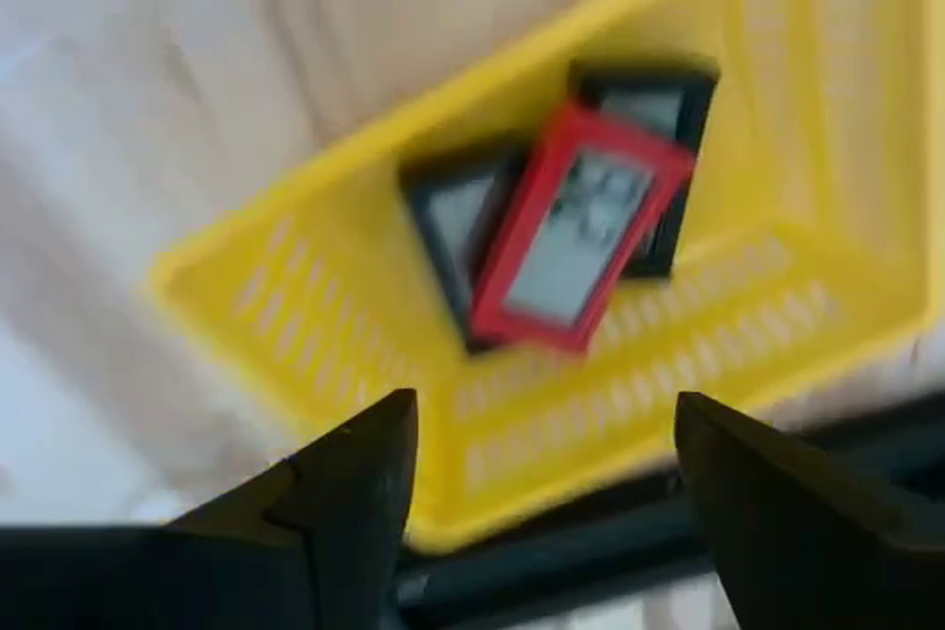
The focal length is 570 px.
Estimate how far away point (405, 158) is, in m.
0.15
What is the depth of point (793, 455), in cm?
7.7
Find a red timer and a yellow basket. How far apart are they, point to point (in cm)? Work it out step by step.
Red timer: at (608, 174), depth ≈ 13.8 cm
Yellow basket: at (296, 286), depth ≈ 14.6 cm
Difference in the image plane ≈ 8.3 cm
Depth difference = 14.6 − 13.8 = 0.8 cm
Distance = √(difference in the image plane² + depth difference²) = √(8.3² + 0.8²) = 8.3 cm
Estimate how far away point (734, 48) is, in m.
0.15
